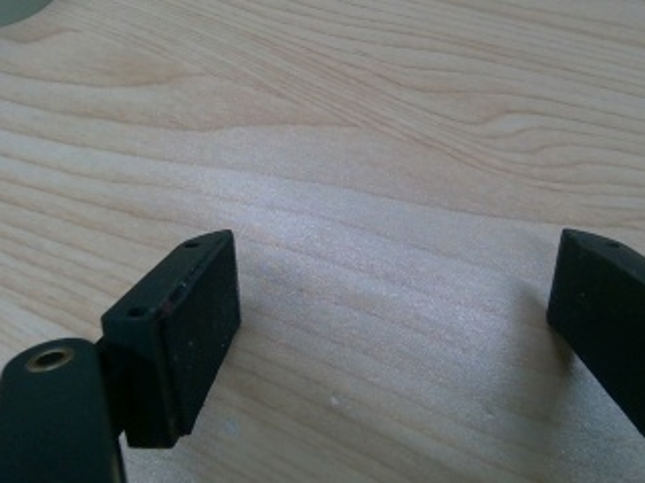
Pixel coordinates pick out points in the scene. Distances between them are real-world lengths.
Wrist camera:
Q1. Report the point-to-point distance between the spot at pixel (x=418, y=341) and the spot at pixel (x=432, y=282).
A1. 15mm

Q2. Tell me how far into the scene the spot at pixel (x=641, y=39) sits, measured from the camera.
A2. 140mm

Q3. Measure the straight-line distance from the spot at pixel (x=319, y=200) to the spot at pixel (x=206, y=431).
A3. 62mm

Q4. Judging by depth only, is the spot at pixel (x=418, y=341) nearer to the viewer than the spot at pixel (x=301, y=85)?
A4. Yes

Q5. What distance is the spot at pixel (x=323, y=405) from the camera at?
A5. 95mm

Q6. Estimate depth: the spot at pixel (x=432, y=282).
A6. 106mm

